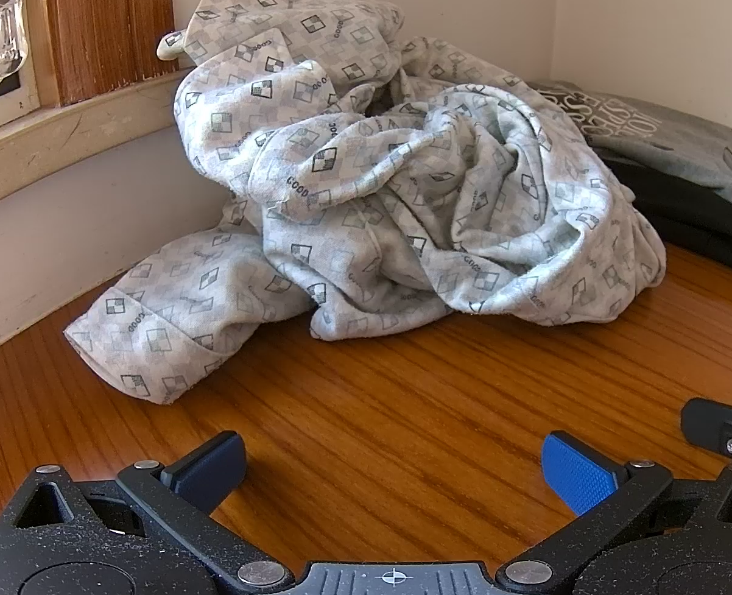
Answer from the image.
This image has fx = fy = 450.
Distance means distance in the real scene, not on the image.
The straight-line distance between the point at (141, 485) and the point at (305, 433) is 8 centimetres.
Straight-line distance, the point at (312, 528) to the point at (62, 133): 19 centimetres.
Relative to the camera, the point at (141, 485) sits at a depth of 8 centimetres.
The distance between the camera and the point at (312, 528) comes out to 13 centimetres.
The image puts the point at (62, 133) at a depth of 16 centimetres.
For the point at (305, 433) versus the point at (7, 278), the deeper object is the point at (7, 278).
